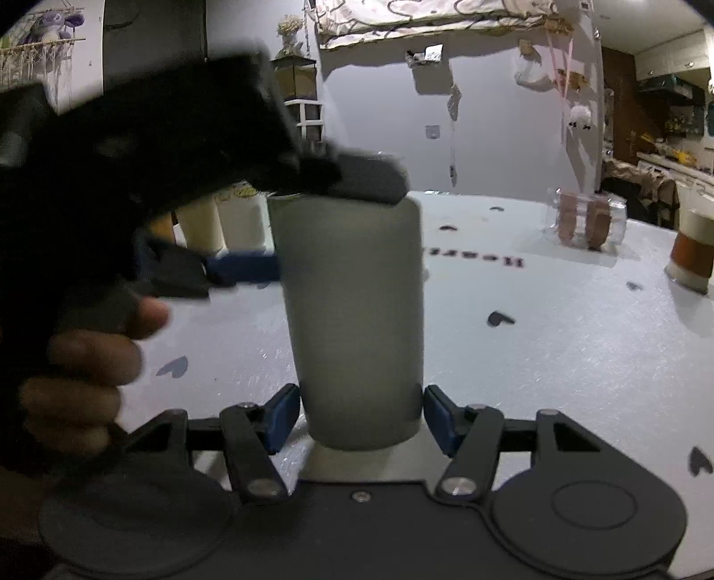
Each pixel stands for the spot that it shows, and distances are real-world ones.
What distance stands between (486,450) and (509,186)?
1.269 metres

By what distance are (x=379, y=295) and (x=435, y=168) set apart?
1.241 metres

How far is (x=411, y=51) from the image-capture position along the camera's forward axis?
0.950 m

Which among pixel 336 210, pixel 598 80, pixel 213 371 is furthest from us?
pixel 598 80

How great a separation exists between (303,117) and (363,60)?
13.56 inches

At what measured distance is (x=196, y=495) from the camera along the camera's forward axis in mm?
49

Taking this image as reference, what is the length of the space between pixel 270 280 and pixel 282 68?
1257 millimetres

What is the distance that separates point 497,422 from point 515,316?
0.676 feet

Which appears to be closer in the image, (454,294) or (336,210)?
(336,210)

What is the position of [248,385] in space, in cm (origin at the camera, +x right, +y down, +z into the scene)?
(-8.0, 5.2, 21.6)

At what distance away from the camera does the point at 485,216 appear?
52.8cm

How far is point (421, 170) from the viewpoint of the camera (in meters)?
1.216

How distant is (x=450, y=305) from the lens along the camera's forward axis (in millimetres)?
290

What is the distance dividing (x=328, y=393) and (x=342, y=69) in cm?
139.2

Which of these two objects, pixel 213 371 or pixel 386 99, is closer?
pixel 213 371

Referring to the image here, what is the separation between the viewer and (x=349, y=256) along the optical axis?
4.43 inches

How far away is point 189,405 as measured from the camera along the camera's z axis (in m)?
0.198

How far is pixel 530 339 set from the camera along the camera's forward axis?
23.6 centimetres

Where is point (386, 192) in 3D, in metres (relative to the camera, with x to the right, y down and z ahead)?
(0.006, -0.033, 0.088)

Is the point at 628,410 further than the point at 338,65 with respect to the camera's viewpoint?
No

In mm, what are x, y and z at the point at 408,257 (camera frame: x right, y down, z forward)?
(16, -19, 116)

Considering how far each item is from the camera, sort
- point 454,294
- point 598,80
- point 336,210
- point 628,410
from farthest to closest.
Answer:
1. point 598,80
2. point 454,294
3. point 628,410
4. point 336,210

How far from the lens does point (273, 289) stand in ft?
1.108
